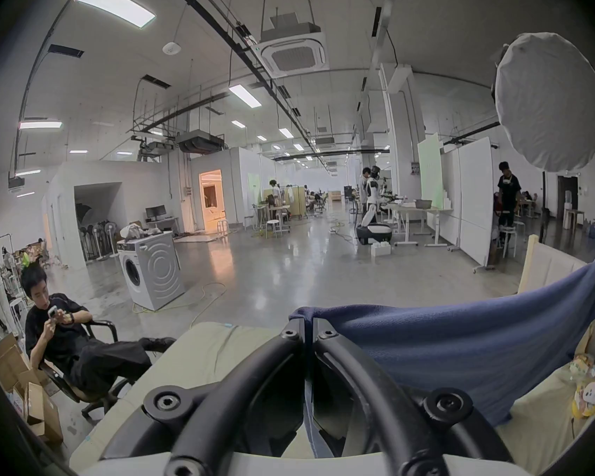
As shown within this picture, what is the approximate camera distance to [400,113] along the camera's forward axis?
4490 mm

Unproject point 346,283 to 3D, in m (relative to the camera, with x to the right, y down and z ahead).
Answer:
(0.611, 0.572, 2.396)

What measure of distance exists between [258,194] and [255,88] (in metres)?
4.008

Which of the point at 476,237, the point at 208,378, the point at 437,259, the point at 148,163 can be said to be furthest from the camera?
the point at 148,163

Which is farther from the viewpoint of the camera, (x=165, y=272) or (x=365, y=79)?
(x=365, y=79)

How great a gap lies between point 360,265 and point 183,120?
6.993 m

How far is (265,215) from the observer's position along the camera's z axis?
6.018 meters

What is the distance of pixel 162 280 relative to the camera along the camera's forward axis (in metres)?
2.004

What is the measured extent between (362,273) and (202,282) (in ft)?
7.662

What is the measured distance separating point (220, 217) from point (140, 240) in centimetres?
544.0

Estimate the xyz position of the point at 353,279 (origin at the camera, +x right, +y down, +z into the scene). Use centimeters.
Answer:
(72.5, 53.6, 248.0)

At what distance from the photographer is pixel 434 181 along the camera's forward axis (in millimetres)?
3153

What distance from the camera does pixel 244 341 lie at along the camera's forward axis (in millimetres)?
853

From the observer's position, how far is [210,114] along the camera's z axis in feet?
18.343

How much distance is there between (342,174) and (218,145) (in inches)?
176.90

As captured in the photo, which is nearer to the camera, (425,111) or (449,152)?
(449,152)

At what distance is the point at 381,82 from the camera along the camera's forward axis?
4276mm

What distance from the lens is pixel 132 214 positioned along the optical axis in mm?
4846

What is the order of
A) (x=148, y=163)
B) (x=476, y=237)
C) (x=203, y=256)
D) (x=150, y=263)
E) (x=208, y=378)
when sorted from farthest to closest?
1. (x=148, y=163)
2. (x=203, y=256)
3. (x=476, y=237)
4. (x=150, y=263)
5. (x=208, y=378)

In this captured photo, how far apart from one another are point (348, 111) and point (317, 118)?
1251mm

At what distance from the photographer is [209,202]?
22.367 ft

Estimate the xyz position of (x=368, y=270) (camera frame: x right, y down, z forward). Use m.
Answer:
(0.993, 0.464, 2.660)

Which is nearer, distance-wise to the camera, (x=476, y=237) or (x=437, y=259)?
(x=476, y=237)
